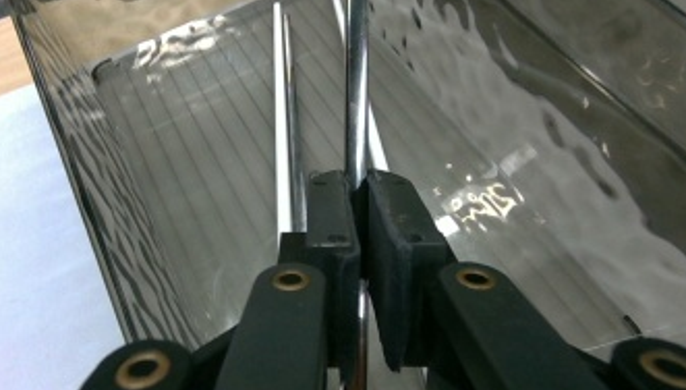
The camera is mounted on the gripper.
(1) The spot at (639,384) is how far from the camera in centimeters?
Solution: Roughly 5.6 centimetres from the viewpoint.
(2) What's the depth to the spot at (442,17) in centimeters?
Solution: Maybe 18.9 centimetres.
(3) From the camera, how far is the spot at (274,9) in centimeters?
Solution: Roughly 25.5 centimetres from the viewpoint.
(4) Of the spot at (226,17) and the spot at (7,243), which one is farther from the camera?
Solution: the spot at (226,17)
(5) What's the distance from my viewpoint to the spot at (585,270) in centimeters?
Solution: Depth: 19.0 centimetres.
(6) How far away from the viewer does the spot at (71,142) sit in centimeters?
Solution: Approximately 13.9 centimetres.
